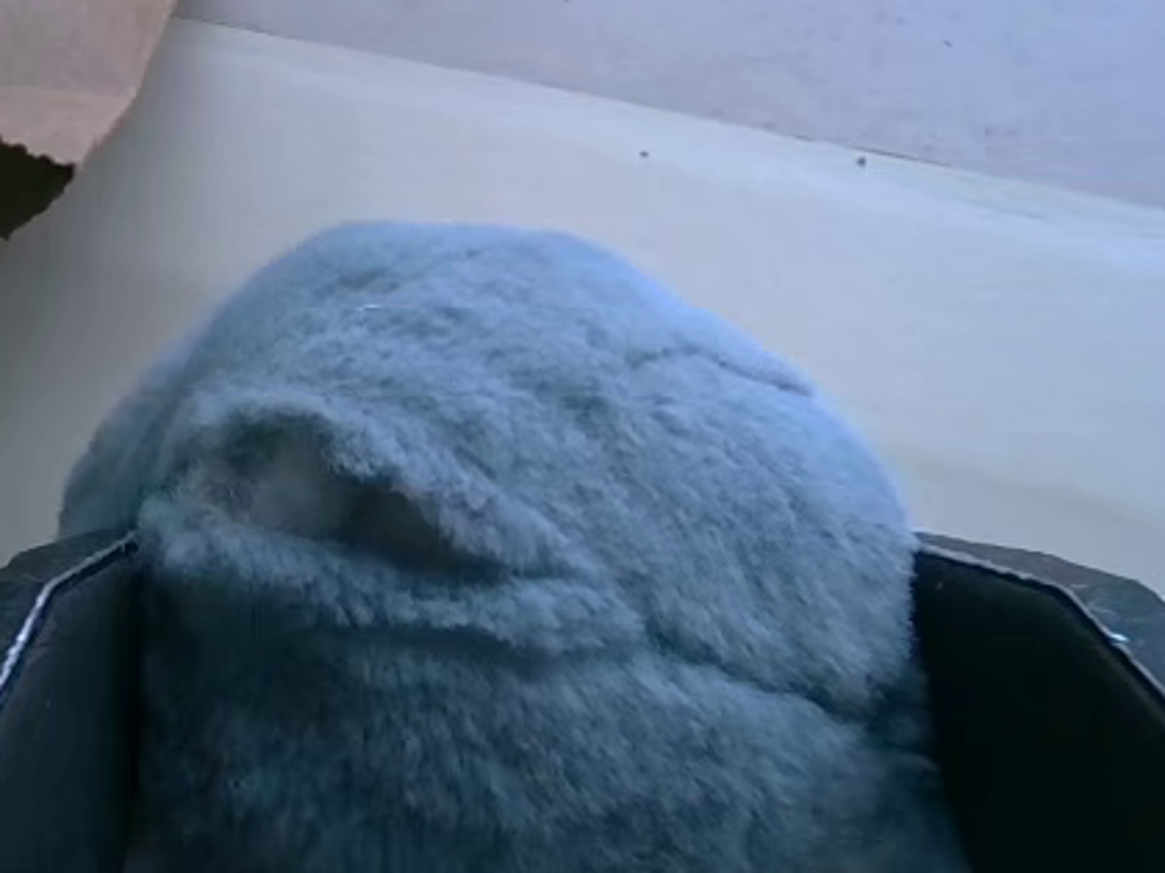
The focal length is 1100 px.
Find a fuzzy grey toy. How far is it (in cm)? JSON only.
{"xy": [508, 611], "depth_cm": 7.5}
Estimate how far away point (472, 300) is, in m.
0.089
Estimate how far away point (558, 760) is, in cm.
7.3
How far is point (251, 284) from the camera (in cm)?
10.6
